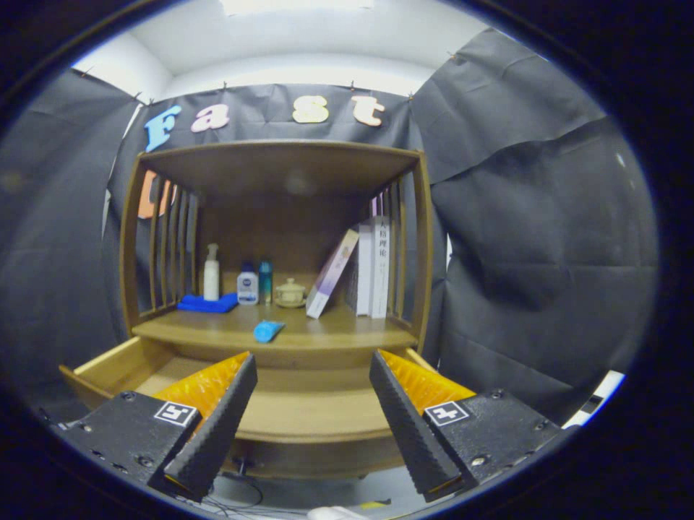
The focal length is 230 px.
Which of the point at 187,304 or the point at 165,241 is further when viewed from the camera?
the point at 187,304

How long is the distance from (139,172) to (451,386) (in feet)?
1.750

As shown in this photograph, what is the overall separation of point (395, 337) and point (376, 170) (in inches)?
15.06

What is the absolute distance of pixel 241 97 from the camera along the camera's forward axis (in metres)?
0.905

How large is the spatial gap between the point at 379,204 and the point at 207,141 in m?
0.975

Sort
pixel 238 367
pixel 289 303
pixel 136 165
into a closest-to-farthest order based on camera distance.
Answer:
pixel 238 367 < pixel 136 165 < pixel 289 303

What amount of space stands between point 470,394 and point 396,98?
1.647 metres

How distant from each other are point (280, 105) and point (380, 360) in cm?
138.8

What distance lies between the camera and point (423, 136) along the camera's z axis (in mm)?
1077

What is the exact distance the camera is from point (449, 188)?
0.940 m

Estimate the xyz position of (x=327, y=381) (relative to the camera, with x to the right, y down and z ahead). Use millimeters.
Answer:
(-30, 272, 395)

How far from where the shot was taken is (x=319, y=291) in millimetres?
514

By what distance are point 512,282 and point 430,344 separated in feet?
1.733

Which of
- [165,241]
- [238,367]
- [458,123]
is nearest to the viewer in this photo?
[238,367]

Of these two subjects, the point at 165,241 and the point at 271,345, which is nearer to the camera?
the point at 271,345

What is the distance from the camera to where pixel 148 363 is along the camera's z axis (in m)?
0.271

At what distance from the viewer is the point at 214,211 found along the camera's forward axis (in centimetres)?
61.8

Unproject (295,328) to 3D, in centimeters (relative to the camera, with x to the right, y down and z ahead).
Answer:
(-9.9, 15.5, 43.0)

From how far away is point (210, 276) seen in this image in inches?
22.51

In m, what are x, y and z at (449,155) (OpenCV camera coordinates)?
(0.494, -0.552, 0.903)

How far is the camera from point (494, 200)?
68.9cm

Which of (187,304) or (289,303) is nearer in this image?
(187,304)

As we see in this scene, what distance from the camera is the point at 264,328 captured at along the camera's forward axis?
0.344 meters
